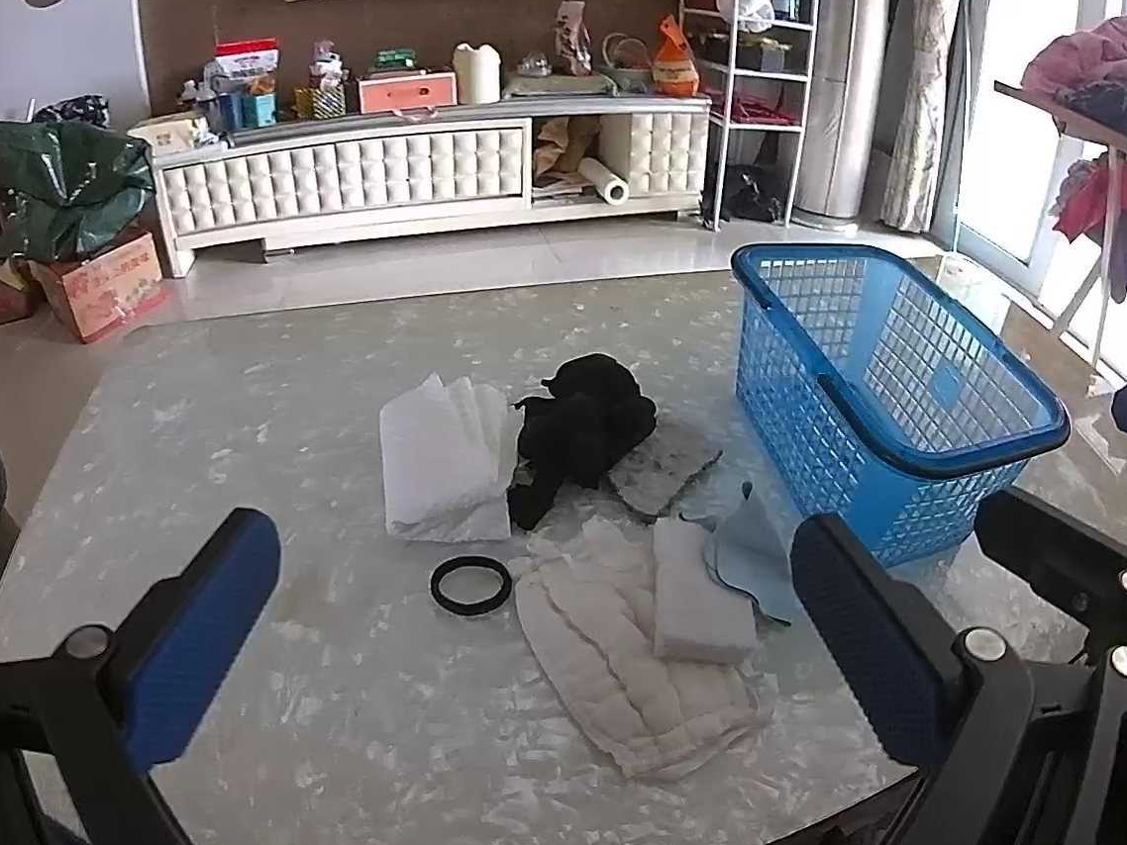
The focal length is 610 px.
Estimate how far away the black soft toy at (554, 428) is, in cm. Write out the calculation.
Actual size ≈ 8.4 cm
Edges: (527, 397), (601, 480)
Apparent size = √((601 - 527)² + (480 - 397)²) = 111 px
Depth = focal length × actual size / apparent size = 610 × 8.4 / 111 = 46.2 cm
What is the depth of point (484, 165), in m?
1.728
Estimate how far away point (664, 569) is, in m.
0.327
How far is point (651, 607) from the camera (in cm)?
31.6
